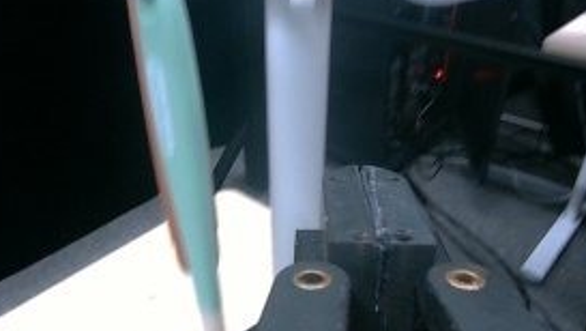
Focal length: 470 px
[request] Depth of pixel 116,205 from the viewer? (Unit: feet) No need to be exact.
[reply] about 5ft
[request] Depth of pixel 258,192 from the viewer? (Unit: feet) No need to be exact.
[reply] about 6ft
